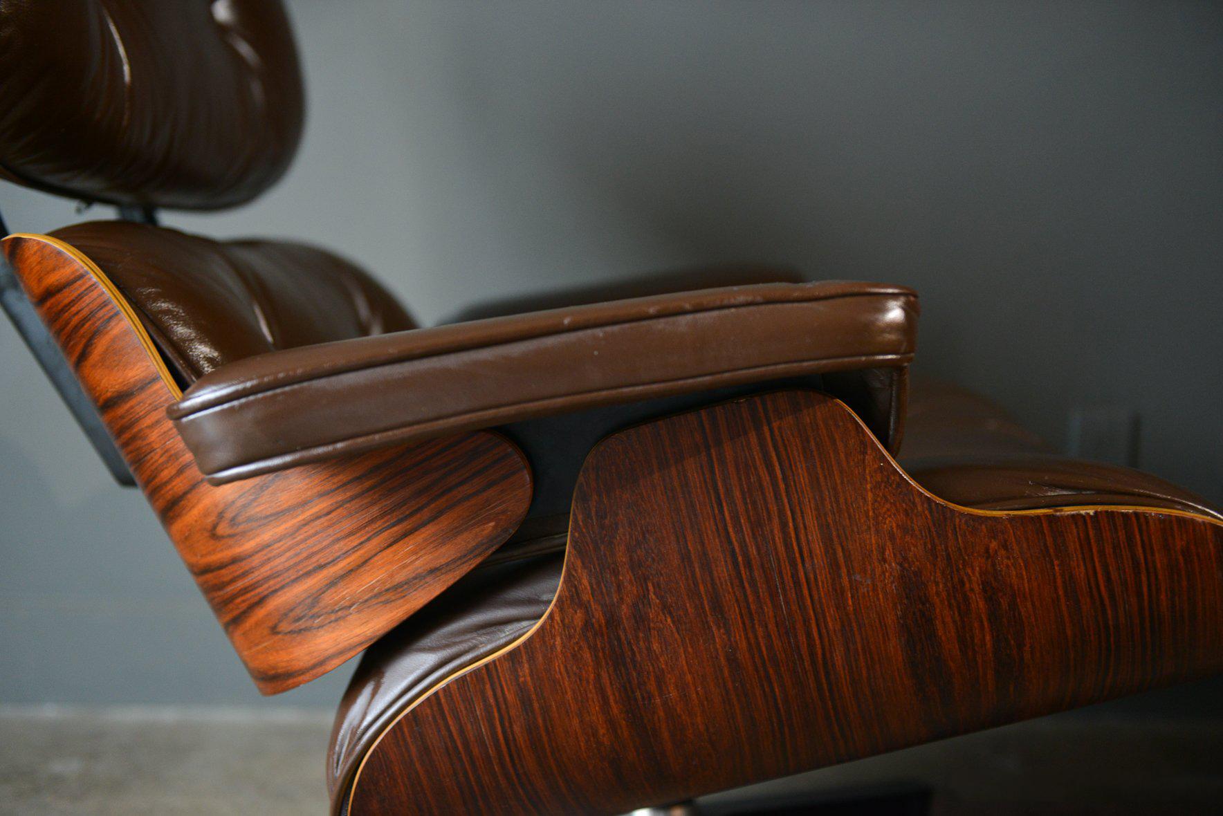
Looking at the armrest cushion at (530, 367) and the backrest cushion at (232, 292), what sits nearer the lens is the armrest cushion.
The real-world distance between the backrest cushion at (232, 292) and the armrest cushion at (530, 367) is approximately thirty-six centimetres.
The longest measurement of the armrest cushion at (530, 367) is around thirty-one centimetres.
